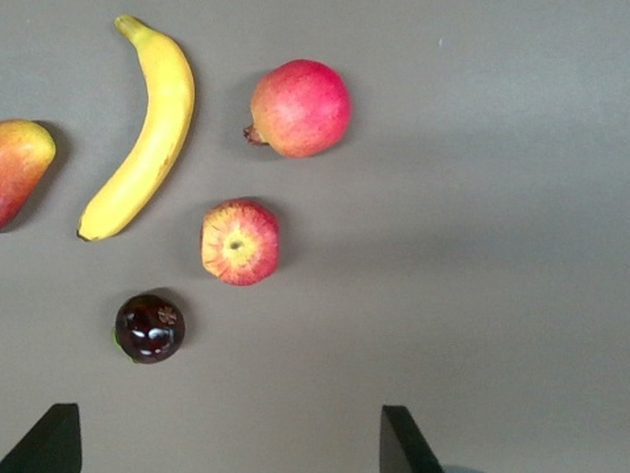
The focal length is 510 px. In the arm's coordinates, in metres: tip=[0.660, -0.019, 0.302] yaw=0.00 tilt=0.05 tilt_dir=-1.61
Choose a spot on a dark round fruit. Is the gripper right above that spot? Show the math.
Dark round fruit: at (150, 322)
Going straight down, the gripper lands at: (249, 273)
Error right in the image: about -0.085 m
Error up in the image: about -0.044 m
Image right, in the arm's axes = (cos(yaw), sin(yaw)) = (cos(0.00), sin(0.00)) = (1.000, 0.000)
Image up, in the arm's axes = (-sin(yaw), cos(yaw)) = (0.000, 1.000)
Move = error right * image right + error up * image up = -0.085 * (1.000, 0.000) + (-0.044) * (0.000, 1.000) = (-0.085, -0.044) m
Target = tip + move = (0.660, -0.019) + (-0.085, -0.044) = (0.575, -0.063) m
Distance to move = sqrt((-0.085)^2 + (-0.044)^2) = 0.096 m
Lined up (within 0.02 m)? 0.096 >= 0.02, so no
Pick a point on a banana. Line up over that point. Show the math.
Banana: at (133, 183)
Going straight down, the gripper lands at: (249, 273)
Error right in the image: about -0.094 m
Error up in the image: about 0.072 m
Image right, in the arm's axes = (cos(yaw), sin(yaw)) = (cos(0.00), sin(0.00)) = (1.000, 0.000)
Image up, in the arm's axes = (-sin(yaw), cos(yaw)) = (0.000, 1.000)
Move = error right * image right + error up * image up = -0.094 * (1.000, 0.000) + 0.072 * (0.000, 1.000) = (-0.094, 0.072) m
Target = tip + move = (0.660, -0.019) + (-0.094, 0.072) = (0.566, 0.053) m
Distance to move = sqrt((-0.094)^2 + 0.072^2) = 0.118 m
Lined up already (within 0.02 m)? 0.118 >= 0.02, so no
